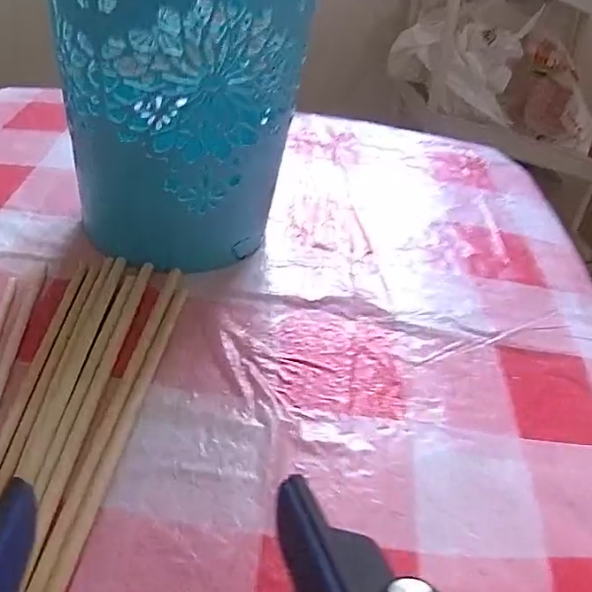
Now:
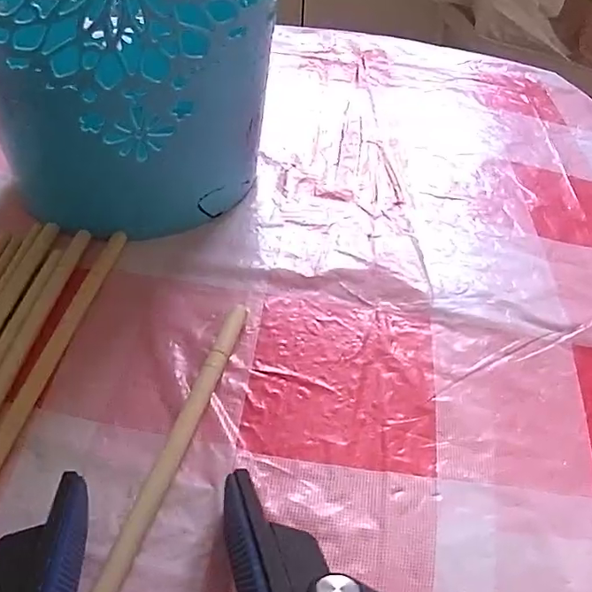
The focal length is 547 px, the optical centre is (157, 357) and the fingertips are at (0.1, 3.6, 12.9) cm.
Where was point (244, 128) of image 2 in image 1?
[267, 195]
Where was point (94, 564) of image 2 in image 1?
[192, 475]
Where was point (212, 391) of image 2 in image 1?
[256, 370]
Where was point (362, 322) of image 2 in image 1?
[349, 329]
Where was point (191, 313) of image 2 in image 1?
[233, 322]
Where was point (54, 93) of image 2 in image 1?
[150, 162]
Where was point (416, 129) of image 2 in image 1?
[380, 197]
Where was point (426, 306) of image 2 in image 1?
[391, 320]
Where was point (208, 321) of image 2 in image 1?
[246, 327]
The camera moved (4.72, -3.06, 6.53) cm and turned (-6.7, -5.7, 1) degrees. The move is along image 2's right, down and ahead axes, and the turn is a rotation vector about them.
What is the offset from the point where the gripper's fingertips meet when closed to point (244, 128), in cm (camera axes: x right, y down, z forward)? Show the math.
Same point in image 1: (267, 195)
Lens distortion: significant, but it mostly cancels in the depth
Without the rotation = (267, 195) rotated by (6.7, 5.7, -1) degrees = (328, 115)
Shift in x = 328 - 244 = 84 px
Pixels from centre = 328 - 157 = 171 px
Depth = (focal length * move right - pixels from centre * move ahead) / shift = (547 * 4.72 - 171 * 6.53) / 84 = (2581.84 - 1116.63) / 84 = 1465.21 / 84 = 17.4 cm
Right of the camera ~ 3.0 cm
Down from the camera ~ -7.8 cm
Offset = (right, down, depth) - fingertips = (3.0, -7.8, 17.4) - (0.1, 3.6, 12.9) = (2.9, -11.4, 4.5) cm
Between the fingers? no
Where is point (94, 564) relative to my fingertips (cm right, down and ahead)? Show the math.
Same point in image 1: (192, 475)
Lens distortion: significant, but it mostly cancels in the depth
Without the rotation = (192, 475) rotated by (6.7, 5.7, -1) degrees = (248, 409)
Shift in y = 409 - 564 = -155 px
Pixels from centre = 409 - 357 = 52 px
Depth = (focal length * move down - pixels from centre * move ahead) / shift = (547 * (-3.06) - 52 * 6.53) / (-155) = (-1673.82 - 339.56) / (-155) = -2013.38 / (-155) = 13.0 cm
Right of the camera ~ -1.6 cm
Down from the camera ~ 5.2 cm
Offset = (right, down, depth) - fingertips = (-1.6, 5.2, 13.0) - (0.1, 3.6, 12.9) = (-1.7, 1.6, 0.1) cm
Between the fingers? maybe
